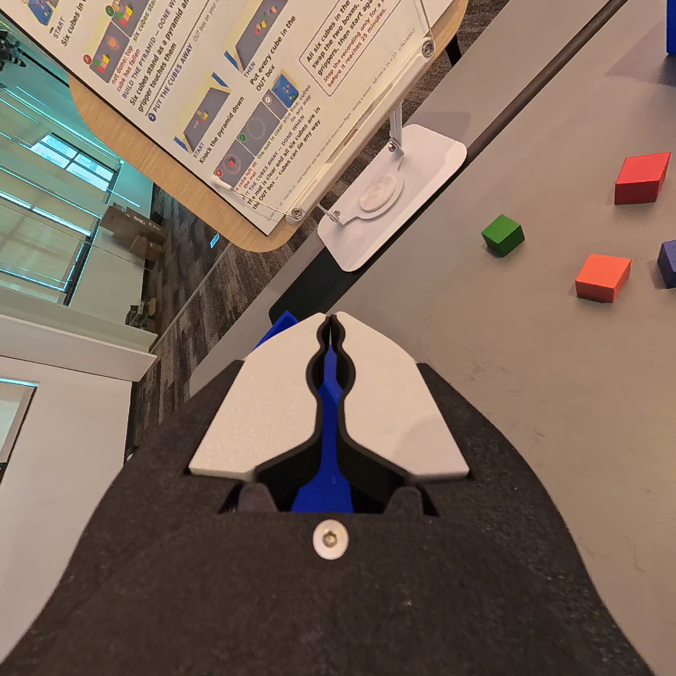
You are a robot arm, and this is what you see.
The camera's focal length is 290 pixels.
Input: Distance to the surface at (0, 79) exceeds distance to the surface at (632, 24) by how much?
(A) 9.07 meters (B) 2.24 meters (C) 18.27 meters (D) 4.50 meters
Output: D
Input: Distance to the surface at (89, 483) exceeds distance to the surface at (450, 232) by how much?
(A) 5.69 meters (B) 3.30 meters (C) 1.91 meters (D) 9.83 meters
Output: C
Input: Distance to the surface at (173, 265) exceeds distance to the surface at (256, 212) by how much?
(A) 3.48 meters (B) 1.06 meters (C) 6.32 meters (D) 1.92 meters
Output: A
Input: For this image, determine the depth of the surface at (22, 182).
(A) 4.13 meters (B) 2.43 meters (C) 7.00 meters
Output: A
Input: How far is it from the surface at (0, 79) over to the surface at (632, 24)?
(A) 2.02 meters (B) 5.29 meters (C) 3.27 meters (D) 8.55 meters
Output: D
